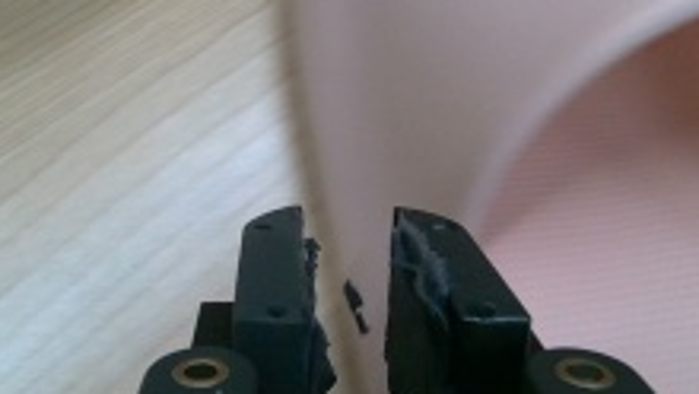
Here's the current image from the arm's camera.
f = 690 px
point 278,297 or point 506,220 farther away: point 506,220
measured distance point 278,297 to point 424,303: 2 cm
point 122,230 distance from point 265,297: 8 cm
